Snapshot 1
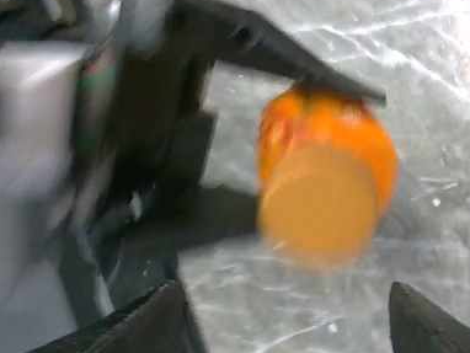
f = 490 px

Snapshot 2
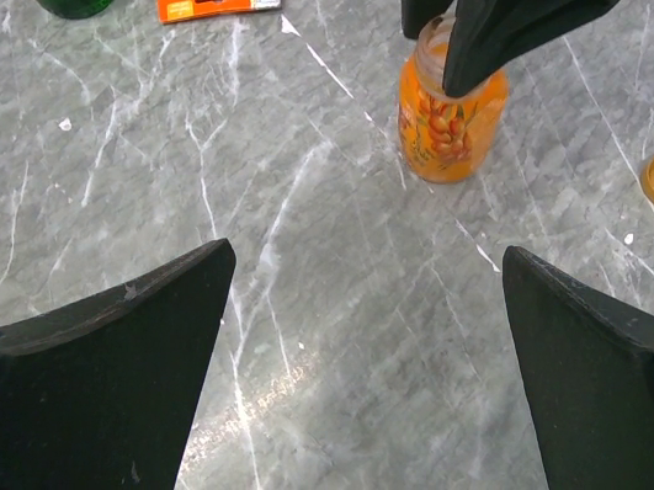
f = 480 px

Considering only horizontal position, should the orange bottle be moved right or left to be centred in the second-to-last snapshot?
left
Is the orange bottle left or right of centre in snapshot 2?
right
